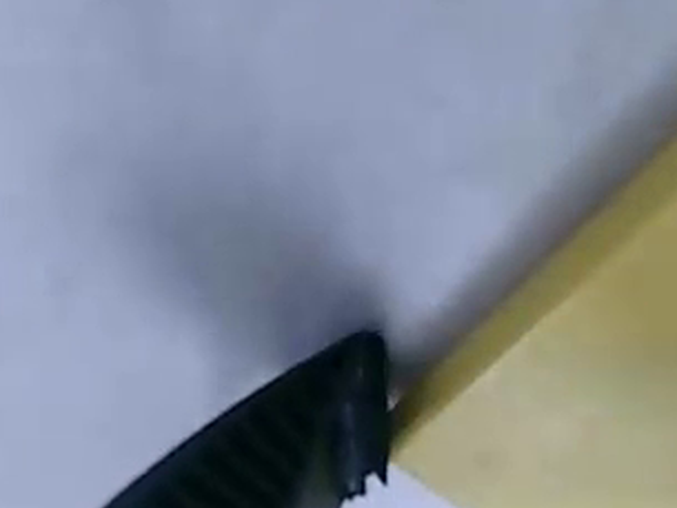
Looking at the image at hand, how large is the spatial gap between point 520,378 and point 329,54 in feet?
0.153

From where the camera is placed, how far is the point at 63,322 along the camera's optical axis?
0.137m

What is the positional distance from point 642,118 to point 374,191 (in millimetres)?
34

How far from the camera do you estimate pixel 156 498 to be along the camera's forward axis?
10.1cm

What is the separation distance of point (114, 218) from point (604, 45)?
6.4 cm

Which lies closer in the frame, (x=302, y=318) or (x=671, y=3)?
(x=671, y=3)

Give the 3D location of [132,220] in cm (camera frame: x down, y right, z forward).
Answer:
(-0.4, -2.6, 12.9)

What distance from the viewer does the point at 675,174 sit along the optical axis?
0.113 m

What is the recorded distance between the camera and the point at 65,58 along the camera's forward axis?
12.1 centimetres

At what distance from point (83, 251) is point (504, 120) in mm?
56

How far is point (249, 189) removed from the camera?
0.413 ft

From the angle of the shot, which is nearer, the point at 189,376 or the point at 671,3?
the point at 671,3

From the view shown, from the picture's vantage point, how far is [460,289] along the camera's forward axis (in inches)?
5.05

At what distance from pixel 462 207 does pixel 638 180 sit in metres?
0.022

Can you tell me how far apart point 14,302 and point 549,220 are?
7.0cm

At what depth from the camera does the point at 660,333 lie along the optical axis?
12.0 centimetres

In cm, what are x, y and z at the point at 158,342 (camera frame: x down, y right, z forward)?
(1.2, -2.4, 13.7)

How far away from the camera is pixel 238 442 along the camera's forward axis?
109 mm

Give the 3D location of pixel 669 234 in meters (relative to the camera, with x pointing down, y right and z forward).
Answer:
(-0.002, 0.039, 0.114)

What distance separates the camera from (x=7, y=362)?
14.1 centimetres

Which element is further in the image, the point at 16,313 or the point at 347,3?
the point at 16,313
